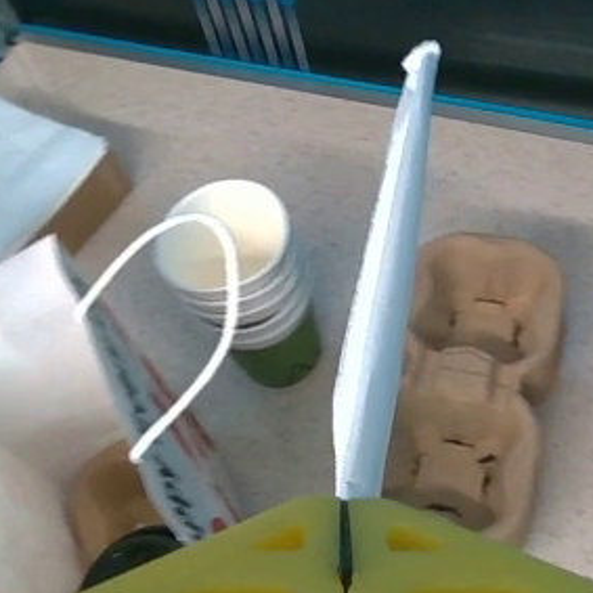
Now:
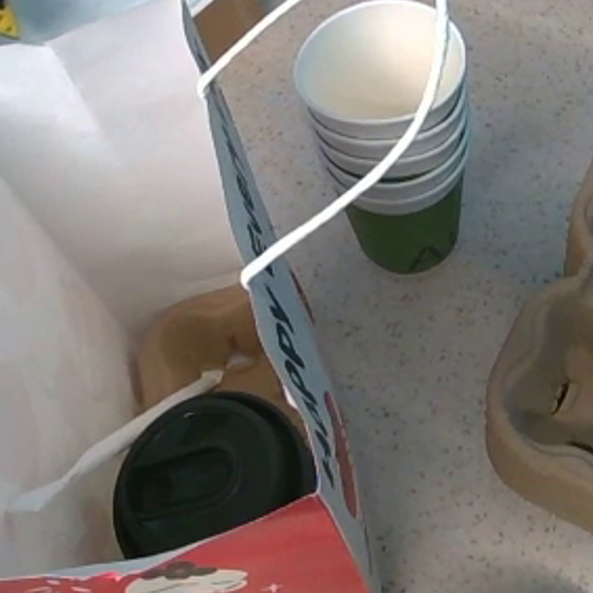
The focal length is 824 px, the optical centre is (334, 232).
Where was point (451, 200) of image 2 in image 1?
[305, 326]
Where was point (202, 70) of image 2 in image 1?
[78, 298]
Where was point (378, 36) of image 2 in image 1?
[218, 219]
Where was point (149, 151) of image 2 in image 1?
[50, 348]
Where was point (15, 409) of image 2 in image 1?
out of view
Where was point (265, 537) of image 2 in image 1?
out of view
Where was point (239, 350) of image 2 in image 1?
hidden
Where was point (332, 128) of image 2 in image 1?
[193, 296]
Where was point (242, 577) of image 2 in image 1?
out of view
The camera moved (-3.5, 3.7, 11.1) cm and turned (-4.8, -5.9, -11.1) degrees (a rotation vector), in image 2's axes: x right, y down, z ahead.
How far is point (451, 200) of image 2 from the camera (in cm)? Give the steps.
In image 1: (305, 326)
Lens distortion: small
Without the rotation = (305, 326) rotated by (4.8, 5.9, 11.1) degrees = (379, 258)
Shift in x = 379 - 451 = -72 px
Pixels from centre = 379 - 334 = 45 px
Depth = (focal length · move right - pixels from centre · move ahead) / shift = (824 · (-3.5) - 45 · 11.1) / (-72) = (-2884 - 499.5) / (-72) = -3383.5 / (-72) = 47.0 cm
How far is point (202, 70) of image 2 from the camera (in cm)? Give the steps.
In image 1: (78, 298)
Lens distortion: small
Without the rotation = (78, 298) rotated by (4.8, 5.9, 11.1) degrees = (167, 187)
Shift in y = 187 - 70 = 117 px
Pixels from centre = 187 - 232 = -45 px
Depth = (focal length · move down - pixels from centre · move ahead) / shift = (824 · 3.7 - (-45) · 11.1) / 117 = (3048.8 - (-499.5)) / 117 = 3548.3 / 117 = 30.3 cm
